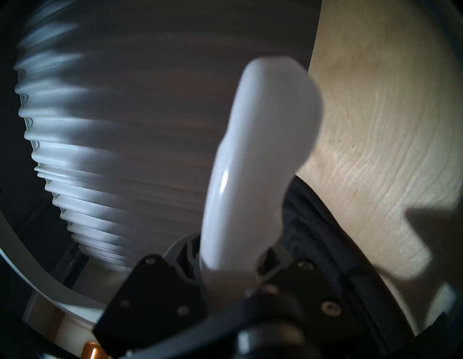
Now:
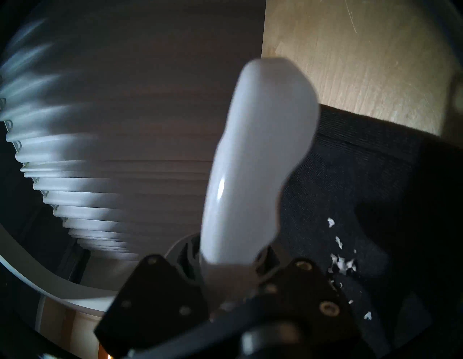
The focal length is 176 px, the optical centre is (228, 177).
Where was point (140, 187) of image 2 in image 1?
[150, 209]
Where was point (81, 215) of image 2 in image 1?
[87, 223]
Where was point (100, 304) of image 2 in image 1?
[91, 314]
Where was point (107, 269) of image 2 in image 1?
[102, 278]
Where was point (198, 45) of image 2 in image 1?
[226, 87]
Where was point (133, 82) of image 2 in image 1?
[159, 112]
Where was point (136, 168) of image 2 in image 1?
[149, 191]
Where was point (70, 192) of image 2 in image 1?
[80, 200]
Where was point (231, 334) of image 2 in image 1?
on the gripper
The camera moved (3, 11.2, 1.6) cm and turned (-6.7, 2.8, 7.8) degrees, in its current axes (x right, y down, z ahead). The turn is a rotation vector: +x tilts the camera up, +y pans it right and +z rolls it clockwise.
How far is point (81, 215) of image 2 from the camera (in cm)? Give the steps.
Match in image 1: (87, 223)
Lens distortion: too large to triangulate
Depth: about 174.3 cm
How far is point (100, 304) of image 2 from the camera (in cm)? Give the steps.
Match in image 1: (91, 314)
Lens distortion: too large to triangulate
Depth: about 136.8 cm
